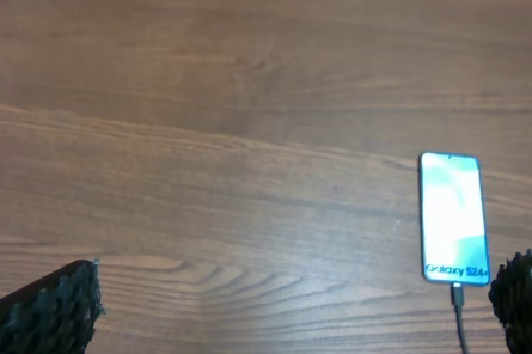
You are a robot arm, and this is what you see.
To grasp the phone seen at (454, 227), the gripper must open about 7.9 cm.
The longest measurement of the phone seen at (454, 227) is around 15.6 cm.
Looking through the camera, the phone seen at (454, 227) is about 46.6 cm away.
